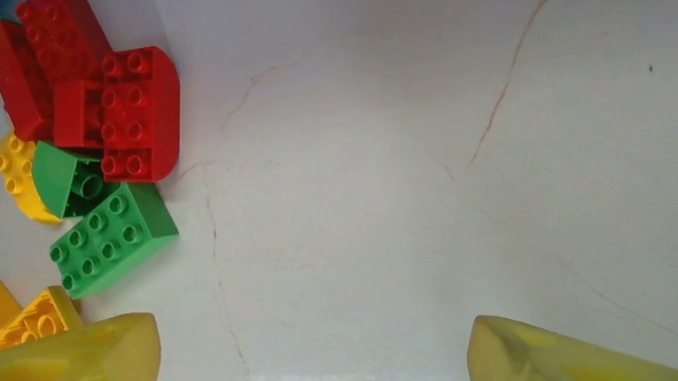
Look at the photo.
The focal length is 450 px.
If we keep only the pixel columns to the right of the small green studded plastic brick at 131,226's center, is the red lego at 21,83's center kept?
no

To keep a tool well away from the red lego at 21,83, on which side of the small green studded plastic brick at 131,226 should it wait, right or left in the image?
right

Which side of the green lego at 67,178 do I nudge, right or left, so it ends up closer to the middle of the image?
left

